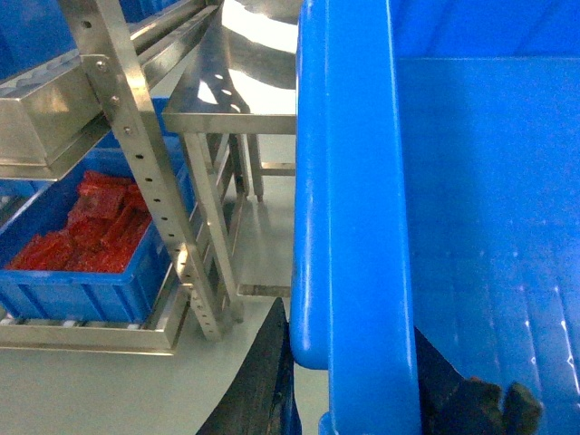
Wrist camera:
<question>From the camera, how far is pixel (99, 301)?</question>
<answer>0.760 m.</answer>
<question>Between pixel (136, 290) and pixel (157, 148), what's the distance?</question>
<answer>0.327 m.</answer>
<question>So how far away from us is pixel (157, 148) in this picture?</question>
<answer>0.593 m.</answer>
<question>What's the range from the camera to pixel (420, 223)?</question>
<answer>0.236 m.</answer>
<question>how far away is pixel (553, 402) from pixel (545, 20)</question>
<answer>0.242 m.</answer>
<question>When you look at this picture and think about how far things are from the camera, which would you say is nearer, pixel (136, 290) or pixel (545, 20)?</question>
<answer>Pixel (545, 20).</answer>
